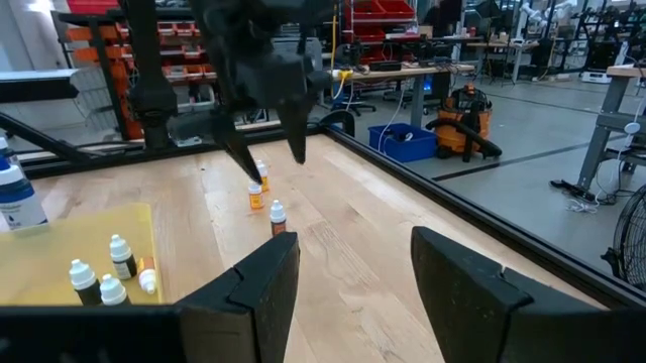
Prompt: Left or right of the gripper: the small orange-banded bottle seen at (256, 203)?
Response: left

Prompt: Should the TCP slide left or right to align with the yellow tray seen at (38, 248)?
Response: left

Prompt: fingertips—the dark food coloring bottle seen at (124, 262) distance in cm? A rough figure will do.
Response: 30

